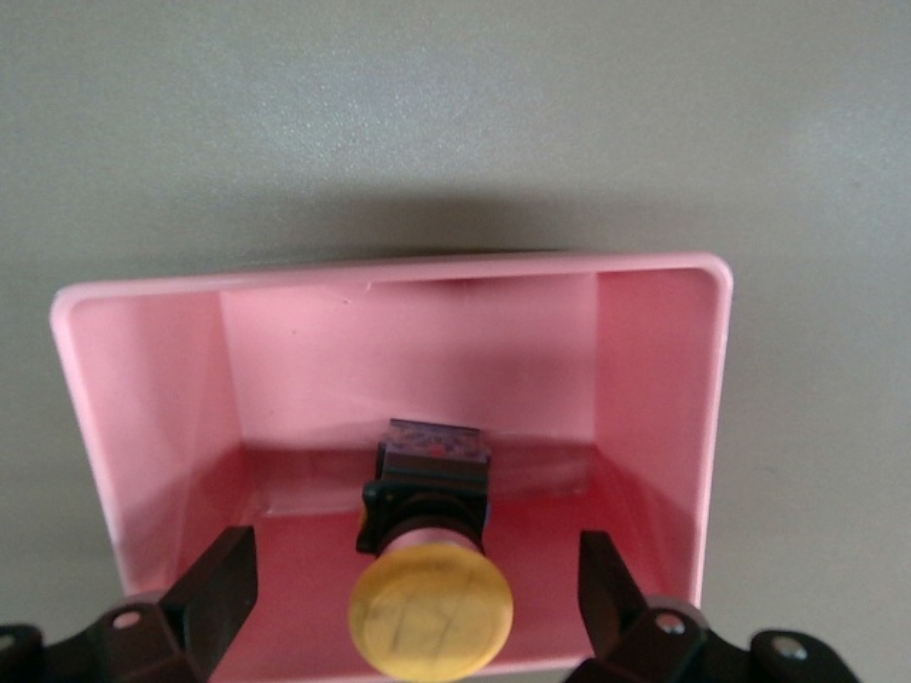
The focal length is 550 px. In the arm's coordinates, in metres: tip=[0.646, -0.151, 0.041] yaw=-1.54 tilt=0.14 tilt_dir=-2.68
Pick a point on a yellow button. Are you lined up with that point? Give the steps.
Yellow button: at (430, 613)
Where the gripper would land: (422, 544)
Offset right in the image ≈ 0.001 m
Offset up in the image ≈ 0.008 m (measured parallel to the ground, though from here the point appears below the landing spot)
Image right, in the arm's axes = (cos(yaw), sin(yaw)) = (cos(-1.54), sin(-1.54)) = (0.031, -1.000)
Image up, in the arm's axes = (-sin(yaw), cos(yaw)) = (1.000, 0.031)
Move = offset right × image right + offset up × image up = 0.001 × (0.031, -1.000) + 0.008 × (1.000, 0.031) = (0.008, -0.001) m
Target = tip + move = (0.646, -0.151) + (0.008, -0.001) = (0.654, -0.152) m
Distance to move = √(0.008² + (-0.001)²) = 0.008 m
Lined up (within 0.02 m)? 0.008 < 0.02, so yes
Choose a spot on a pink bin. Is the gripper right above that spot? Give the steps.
Pink bin: at (655, 413)
Where the gripper would land: (422, 544)
Offset right in the image ≈ 0.067 m
Offset up in the image ≈ 0.040 m
Image right, in the arm's axes = (cos(yaw), sin(yaw)) = (cos(-1.54), sin(-1.54)) = (0.031, -1.000)
Image up, in the arm's axes = (-sin(yaw), cos(yaw)) = (1.000, 0.031)
Move = offset right × image right + offset up × image up = 0.067 × (0.031, -1.000) + 0.040 × (1.000, 0.031) = (0.042, -0.066) m
Target = tip + move = (0.646, -0.151) + (0.042, -0.066) = (0.688, -0.217) m
Distance to move = √(0.042² + (-0.066)²) = 0.078 m
Lined up (within 0.02 m)? 0.078 ≥ 0.02, so no
